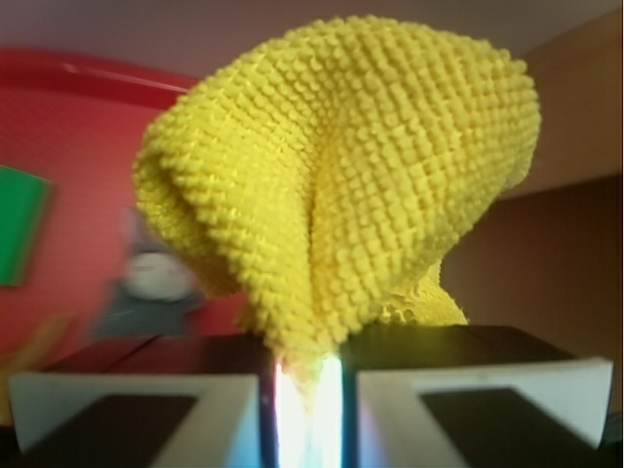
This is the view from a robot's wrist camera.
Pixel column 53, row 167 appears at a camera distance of 19 cm.
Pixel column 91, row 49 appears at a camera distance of 18 cm.
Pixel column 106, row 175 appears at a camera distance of 20 cm.
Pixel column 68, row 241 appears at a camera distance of 19 cm.
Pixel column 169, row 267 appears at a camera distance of 21 cm.
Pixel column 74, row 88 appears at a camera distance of 20 cm.
